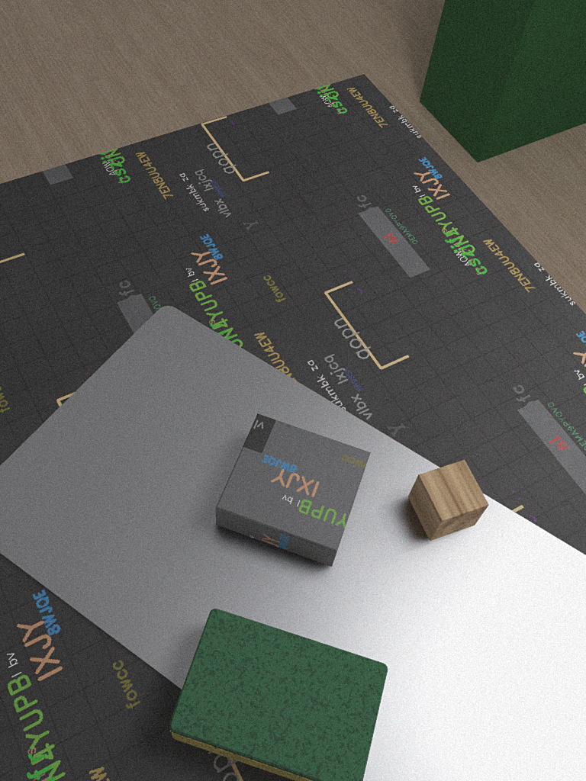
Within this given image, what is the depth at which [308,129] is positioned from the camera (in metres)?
0.729

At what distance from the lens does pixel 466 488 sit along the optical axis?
502mm

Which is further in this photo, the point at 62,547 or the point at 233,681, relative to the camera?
the point at 62,547

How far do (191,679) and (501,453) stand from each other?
0.266m

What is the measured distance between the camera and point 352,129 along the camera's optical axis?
73.4 cm

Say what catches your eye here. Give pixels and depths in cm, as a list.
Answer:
- sponge (279, 701): 42.8 cm
- box (292, 489): 49.8 cm

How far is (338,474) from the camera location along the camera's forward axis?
506mm

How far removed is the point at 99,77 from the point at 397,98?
2.582 ft

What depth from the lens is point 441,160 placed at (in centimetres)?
72.0

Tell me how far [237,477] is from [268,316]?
0.518ft

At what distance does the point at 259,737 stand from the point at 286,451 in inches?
6.85

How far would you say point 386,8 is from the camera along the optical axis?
2314 mm

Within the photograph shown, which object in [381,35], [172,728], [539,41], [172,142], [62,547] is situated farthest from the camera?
[381,35]

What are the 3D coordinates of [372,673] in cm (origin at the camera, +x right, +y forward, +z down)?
(4.5, 44.0, 15.9)

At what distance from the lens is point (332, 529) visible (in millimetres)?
486

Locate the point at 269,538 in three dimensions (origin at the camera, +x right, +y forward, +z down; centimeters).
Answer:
(-1.5, 49.8, 9.4)

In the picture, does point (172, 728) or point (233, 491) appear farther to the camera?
point (233, 491)

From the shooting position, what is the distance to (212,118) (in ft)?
6.541
